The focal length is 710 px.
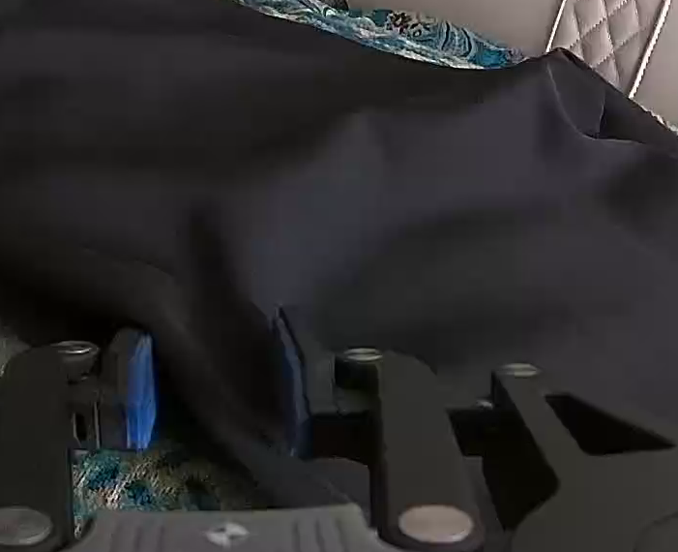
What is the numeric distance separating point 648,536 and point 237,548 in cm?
3.7

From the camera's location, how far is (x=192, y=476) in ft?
0.502

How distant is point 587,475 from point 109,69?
243 mm

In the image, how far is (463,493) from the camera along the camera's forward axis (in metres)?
0.069

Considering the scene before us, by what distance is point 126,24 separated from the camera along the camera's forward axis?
0.957 ft

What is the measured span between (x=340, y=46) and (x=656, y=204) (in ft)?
0.521

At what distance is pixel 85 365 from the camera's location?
95 millimetres

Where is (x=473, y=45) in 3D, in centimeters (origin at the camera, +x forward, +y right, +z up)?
(58.6, 11.8, 19.1)

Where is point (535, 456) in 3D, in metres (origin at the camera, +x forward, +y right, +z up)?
(0.077, 0.022, -0.020)

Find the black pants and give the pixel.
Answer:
[333,184]

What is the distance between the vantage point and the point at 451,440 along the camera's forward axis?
3.13 inches

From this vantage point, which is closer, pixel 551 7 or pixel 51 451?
pixel 51 451

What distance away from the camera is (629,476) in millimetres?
68

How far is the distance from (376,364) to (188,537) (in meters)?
0.046

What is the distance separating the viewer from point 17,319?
0.548 ft

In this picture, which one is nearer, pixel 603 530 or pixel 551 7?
pixel 603 530

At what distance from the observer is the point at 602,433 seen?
0.084 meters
